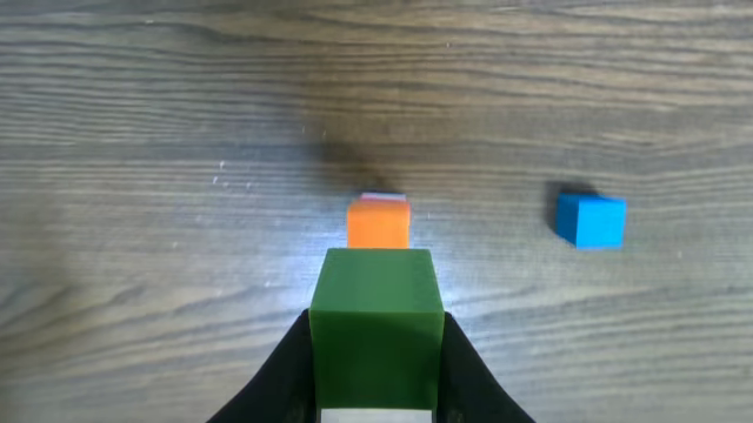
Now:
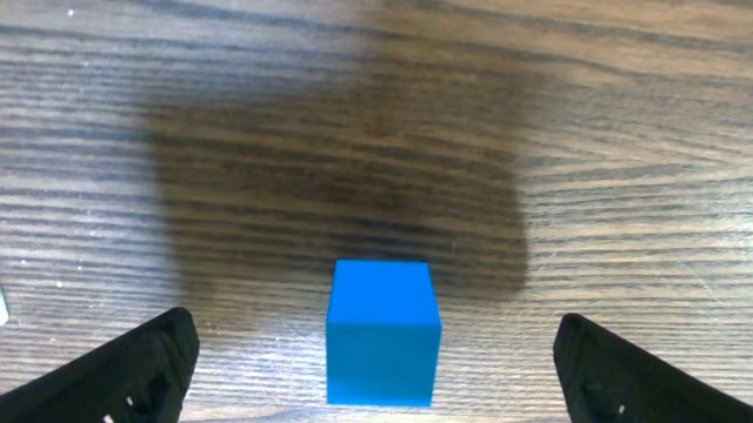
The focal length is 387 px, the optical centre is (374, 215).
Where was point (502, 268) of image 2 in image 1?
[635, 196]
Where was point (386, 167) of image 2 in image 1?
[581, 151]
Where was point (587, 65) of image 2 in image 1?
[662, 104]
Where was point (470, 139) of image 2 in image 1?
[616, 137]
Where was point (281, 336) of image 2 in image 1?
[528, 240]
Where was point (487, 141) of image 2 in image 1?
[624, 137]
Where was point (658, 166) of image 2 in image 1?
[699, 143]
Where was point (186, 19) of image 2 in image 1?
[507, 97]
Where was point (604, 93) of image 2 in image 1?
[670, 114]
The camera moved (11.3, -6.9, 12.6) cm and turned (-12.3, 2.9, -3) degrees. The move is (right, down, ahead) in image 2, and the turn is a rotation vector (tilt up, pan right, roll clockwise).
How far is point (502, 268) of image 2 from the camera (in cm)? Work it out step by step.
In image 1: (635, 196)
Lens distortion: small
With the camera's turn undone = (635, 196) rotated by (12.3, -2.9, 3) degrees = (617, 126)
Disparity in y = 126 - 268 = -142 px
Pixels from centre = 126 - 215 = -89 px
Depth = (focal length * move down - pixels from centre * move ahead) / disparity = (387 * (-6.9) - (-89) * 12.6) / (-142) = (-2670.3 - (-1121.4)) / (-142) = -1548.9 / (-142) = 10.9 cm
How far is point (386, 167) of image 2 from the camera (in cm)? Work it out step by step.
In image 1: (581, 151)
Lens distortion: small
With the camera's turn undone = (581, 151) rotated by (12.3, -2.9, 3) degrees = (573, 75)
Disparity in x = 573 - 386 = 187 px
Pixels from centre = 573 - 374 = 199 px
Depth = (focal length * move right - pixels from centre * move ahead) / disparity = (387 * 11.3 - 199 * 12.6) / 187 = (4373.1 - 2507.4) / 187 = 1865.7 / 187 = 10.0 cm
